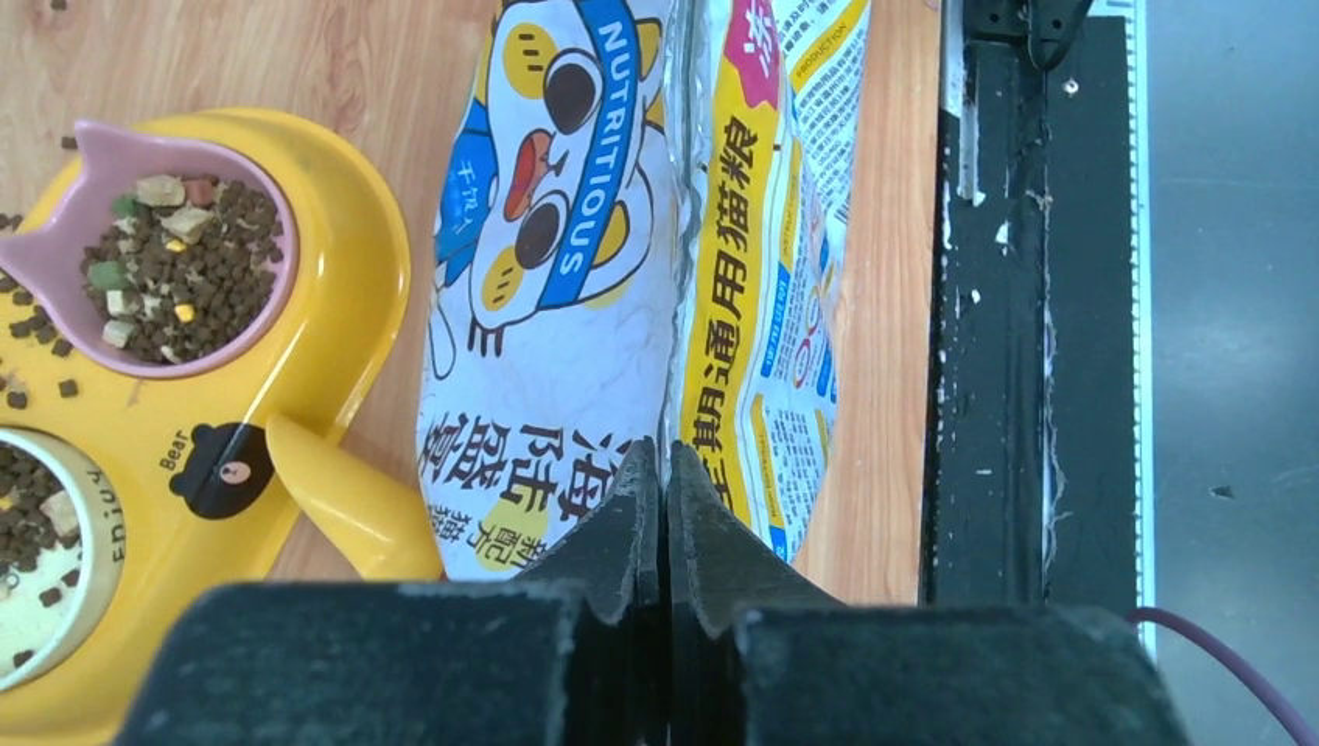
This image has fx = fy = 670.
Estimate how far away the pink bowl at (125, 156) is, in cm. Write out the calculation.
True size ≈ 12.6 cm
Edges: (88, 357), (223, 148)
Size in pixels = √((223 - 88)² + (357 - 148)²) = 249 px
Distance = focal length × true size / size in pixels = 670 × 12.6 / 249 = 33.9 cm
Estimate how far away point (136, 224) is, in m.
0.36
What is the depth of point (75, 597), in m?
0.31
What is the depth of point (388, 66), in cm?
41.0
